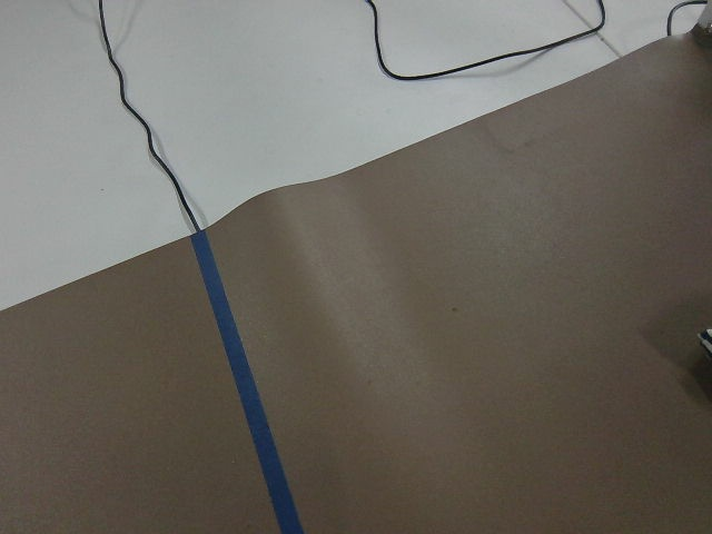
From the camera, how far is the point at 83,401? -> It's roughly 28.7 centimetres from the lens.
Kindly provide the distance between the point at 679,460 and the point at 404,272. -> Approximately 16.2 centimetres.
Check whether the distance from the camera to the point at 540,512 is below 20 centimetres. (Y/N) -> N.
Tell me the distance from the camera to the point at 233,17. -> 58.7 centimetres.
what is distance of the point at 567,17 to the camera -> I'd say 53.0 centimetres.
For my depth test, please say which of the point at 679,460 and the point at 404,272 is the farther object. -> The point at 404,272, by depth.
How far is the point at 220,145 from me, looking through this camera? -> About 50.0 centimetres from the camera.
